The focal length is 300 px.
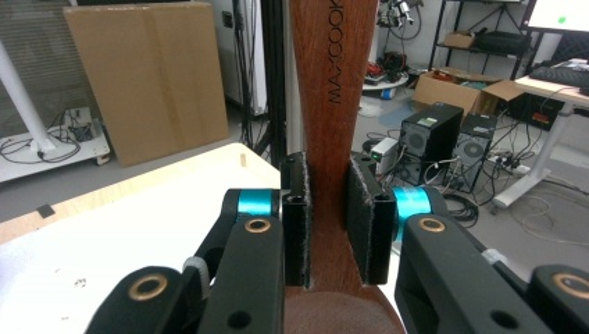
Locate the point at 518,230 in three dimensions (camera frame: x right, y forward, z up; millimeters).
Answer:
(1050, 1402, -298)

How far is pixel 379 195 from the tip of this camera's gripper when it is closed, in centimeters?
3.7

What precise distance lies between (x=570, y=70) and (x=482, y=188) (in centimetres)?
67.5

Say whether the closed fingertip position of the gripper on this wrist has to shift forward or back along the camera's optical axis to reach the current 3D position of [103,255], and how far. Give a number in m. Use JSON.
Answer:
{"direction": "forward", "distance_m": 0.371}

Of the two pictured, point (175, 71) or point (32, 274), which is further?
point (175, 71)

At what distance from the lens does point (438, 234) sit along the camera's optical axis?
65mm

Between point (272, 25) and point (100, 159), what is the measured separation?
4.575 ft

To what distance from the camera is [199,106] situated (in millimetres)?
1996

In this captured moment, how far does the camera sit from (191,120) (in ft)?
6.59

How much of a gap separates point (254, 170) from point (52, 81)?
2.22 meters

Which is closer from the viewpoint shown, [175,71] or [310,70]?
[310,70]

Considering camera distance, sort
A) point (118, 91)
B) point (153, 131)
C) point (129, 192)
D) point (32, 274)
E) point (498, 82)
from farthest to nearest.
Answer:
1. point (498, 82)
2. point (153, 131)
3. point (118, 91)
4. point (129, 192)
5. point (32, 274)

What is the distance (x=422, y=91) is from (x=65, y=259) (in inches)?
102.25

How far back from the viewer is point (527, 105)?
92.33 inches

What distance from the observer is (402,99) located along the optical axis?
2875 millimetres

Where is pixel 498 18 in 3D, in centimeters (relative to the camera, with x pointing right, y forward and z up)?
(176.3, 259.2, 127.7)

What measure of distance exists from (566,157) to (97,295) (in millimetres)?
2516

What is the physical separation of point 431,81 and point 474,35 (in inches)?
24.60

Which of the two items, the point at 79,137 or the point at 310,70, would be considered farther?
the point at 79,137

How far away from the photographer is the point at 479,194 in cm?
162.8

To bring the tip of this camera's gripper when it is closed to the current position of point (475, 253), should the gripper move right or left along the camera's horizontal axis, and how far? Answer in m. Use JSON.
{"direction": "right", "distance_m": 0.026}

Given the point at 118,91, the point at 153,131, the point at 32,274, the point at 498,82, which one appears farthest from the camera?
the point at 498,82

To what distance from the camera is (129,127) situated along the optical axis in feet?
6.01

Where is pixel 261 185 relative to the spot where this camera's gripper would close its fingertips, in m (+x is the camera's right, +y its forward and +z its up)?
(-0.077, 0.528, -0.034)

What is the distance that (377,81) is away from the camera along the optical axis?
2.87 meters

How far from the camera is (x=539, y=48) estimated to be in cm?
245.1

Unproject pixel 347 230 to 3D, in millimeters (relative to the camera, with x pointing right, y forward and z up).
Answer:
(18, 101, -21)
